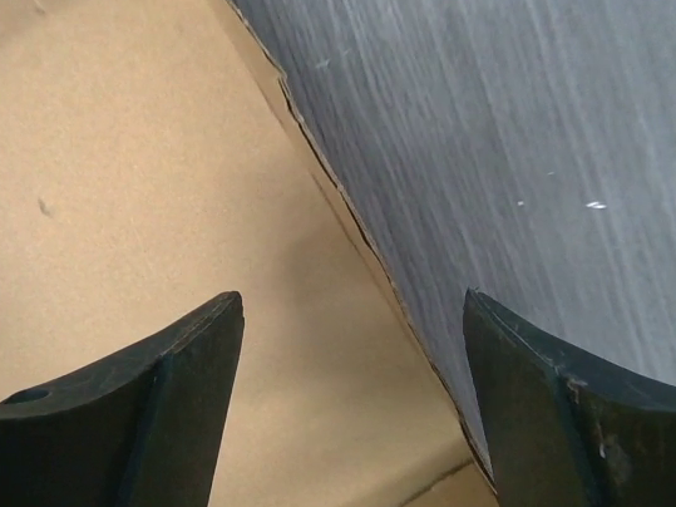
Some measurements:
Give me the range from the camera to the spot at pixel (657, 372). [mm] 186
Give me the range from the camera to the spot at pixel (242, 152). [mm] 177
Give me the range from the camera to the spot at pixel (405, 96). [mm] 171
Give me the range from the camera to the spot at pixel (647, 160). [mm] 172
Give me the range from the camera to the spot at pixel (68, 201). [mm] 182
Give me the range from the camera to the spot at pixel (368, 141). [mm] 175
